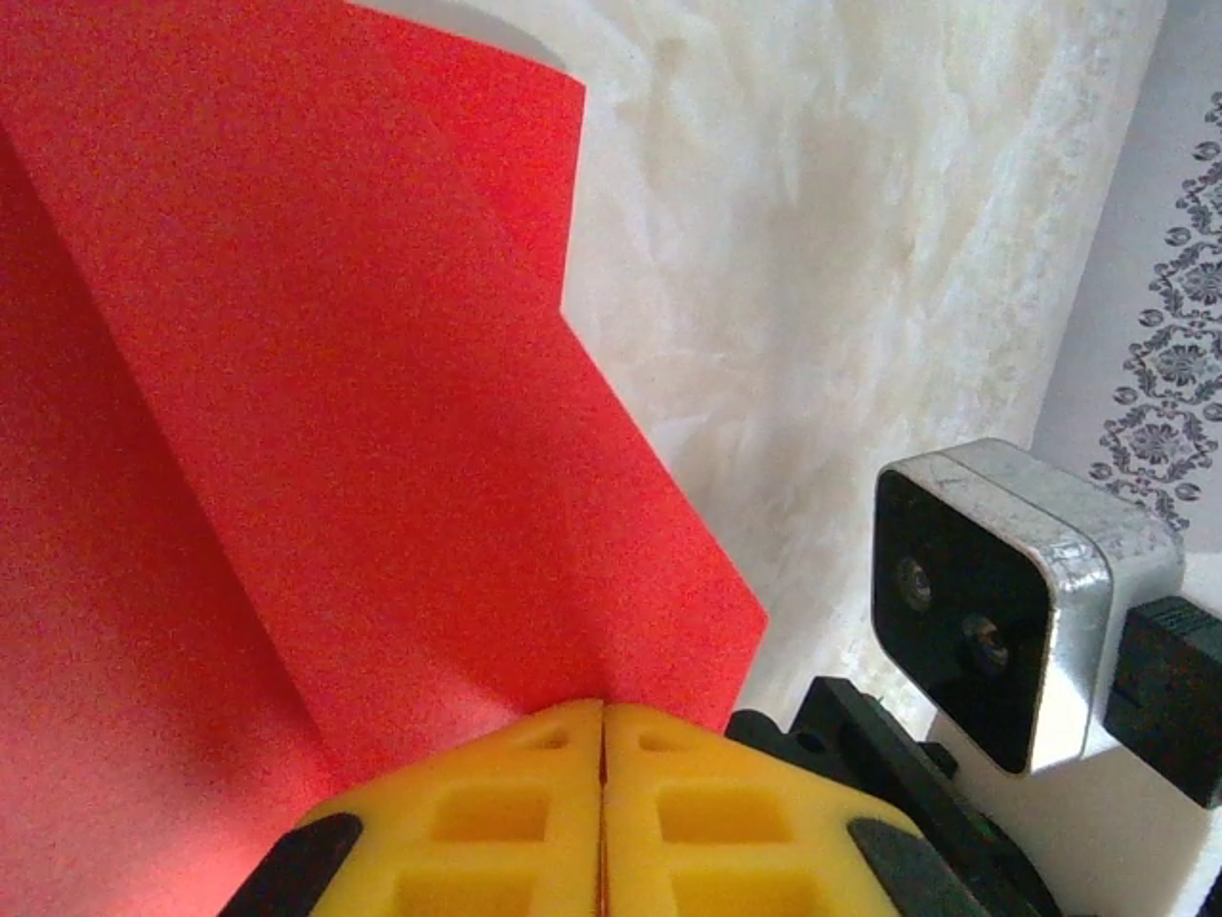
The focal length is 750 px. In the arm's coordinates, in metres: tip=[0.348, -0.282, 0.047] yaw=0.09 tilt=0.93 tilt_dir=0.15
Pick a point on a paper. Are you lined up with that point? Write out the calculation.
Paper: at (346, 423)
Spot straight below the gripper: (441, 648)
Error right in the image: about -0.015 m
Error up in the image: about 0.042 m
Image right, in the arm's axes = (cos(yaw), sin(yaw)) = (cos(0.09), sin(0.09)) = (0.996, 0.090)
Image up, in the arm's axes = (-sin(yaw), cos(yaw)) = (-0.090, 0.996)
Move = error right * image right + error up * image up = -0.015 * (0.996, 0.090) + 0.042 * (-0.090, 0.996) = (-0.019, 0.040) m
Target = tip + move = (0.348, -0.282) + (-0.019, 0.040) = (0.329, -0.242) m
Length of the move = sqrt((-0.019)^2 + 0.040^2) = 0.044 m
Lined up (within 0.02 m)? 0.044 >= 0.02, so no
